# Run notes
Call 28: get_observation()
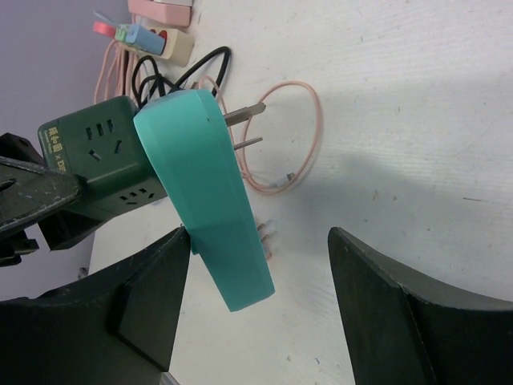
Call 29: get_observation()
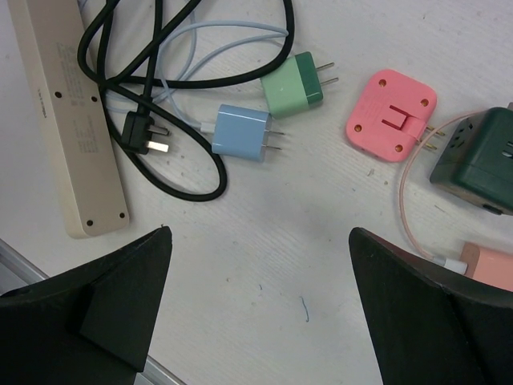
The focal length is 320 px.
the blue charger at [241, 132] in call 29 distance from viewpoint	257 mm
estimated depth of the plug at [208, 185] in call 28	126 mm
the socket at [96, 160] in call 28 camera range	171 mm
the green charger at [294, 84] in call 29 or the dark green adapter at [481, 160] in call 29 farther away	The green charger
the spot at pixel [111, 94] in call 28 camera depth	697 mm
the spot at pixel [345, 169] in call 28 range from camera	257 mm
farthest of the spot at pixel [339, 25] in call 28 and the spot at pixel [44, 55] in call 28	The spot at pixel [44, 55] in call 28
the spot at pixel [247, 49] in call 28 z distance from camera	374 mm
